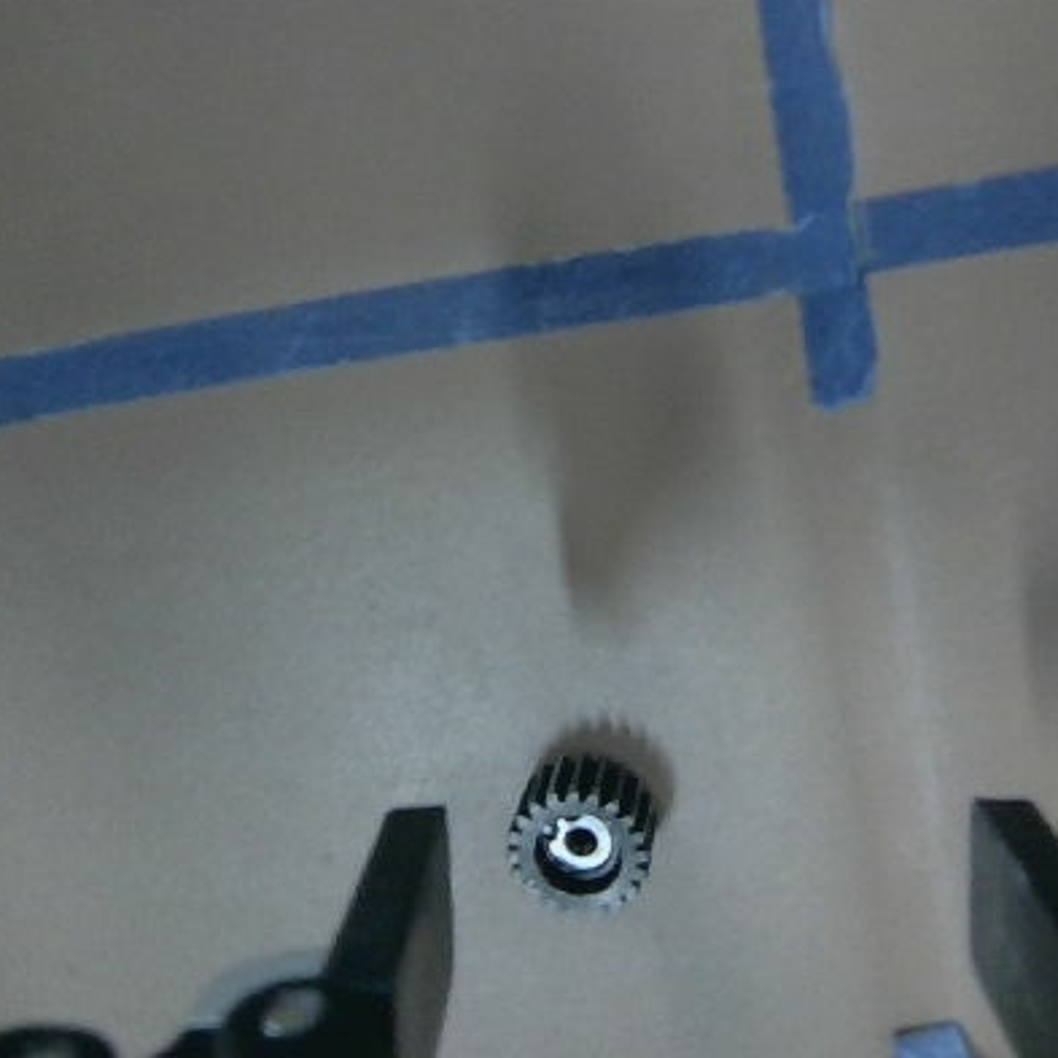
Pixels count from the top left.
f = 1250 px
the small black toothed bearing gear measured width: 2 cm.
